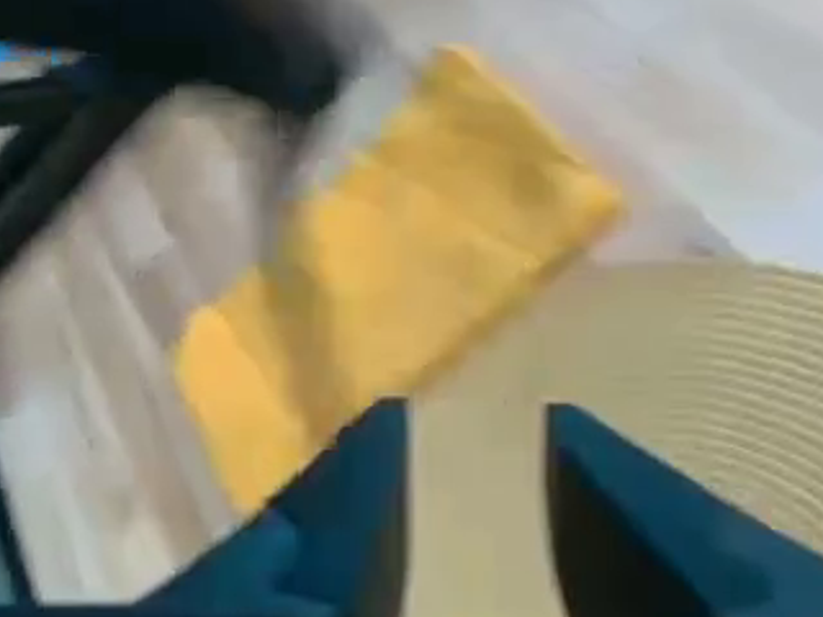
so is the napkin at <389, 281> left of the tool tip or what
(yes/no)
Yes
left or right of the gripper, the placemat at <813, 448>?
Right
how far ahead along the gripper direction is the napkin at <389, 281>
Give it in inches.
11.0 in
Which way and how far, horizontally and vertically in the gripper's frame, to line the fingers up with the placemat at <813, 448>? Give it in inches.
Right 5.3 in / down 3.8 in
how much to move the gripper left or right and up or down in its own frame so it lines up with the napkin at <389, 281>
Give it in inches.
Left 0.7 in / down 3.0 in
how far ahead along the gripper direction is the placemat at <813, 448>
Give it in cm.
16.2 cm
